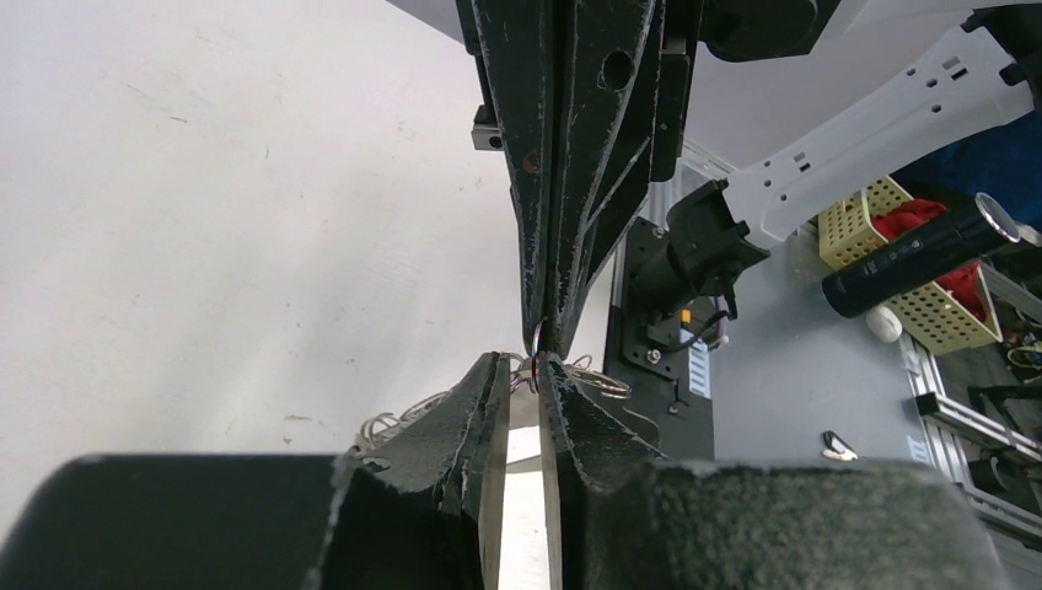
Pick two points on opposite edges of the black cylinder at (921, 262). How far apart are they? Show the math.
Actual span ≈ 6.8 cm
Endpoints: (907, 232), (930, 281)
Apparent span = sqrt((930 - 907)^2 + (281 - 232)^2) = 54 px
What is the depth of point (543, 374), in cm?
12.8
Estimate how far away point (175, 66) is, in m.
0.445
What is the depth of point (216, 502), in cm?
3.2
